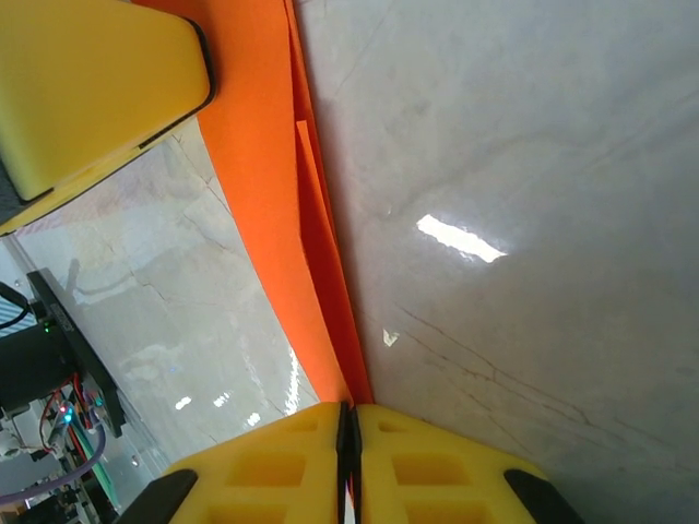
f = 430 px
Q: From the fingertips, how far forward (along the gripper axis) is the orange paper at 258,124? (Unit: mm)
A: 18mm
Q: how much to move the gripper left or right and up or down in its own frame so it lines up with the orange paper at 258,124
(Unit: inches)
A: Left: 0.7in and up: 2.4in
